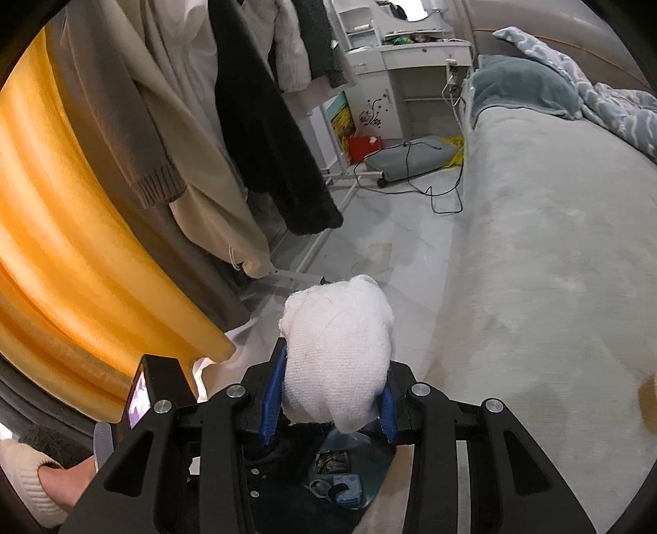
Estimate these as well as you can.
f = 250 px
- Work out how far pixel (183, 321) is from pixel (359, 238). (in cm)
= 66.0
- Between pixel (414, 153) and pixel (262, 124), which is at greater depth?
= pixel (414, 153)
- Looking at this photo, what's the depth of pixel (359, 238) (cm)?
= 92.8
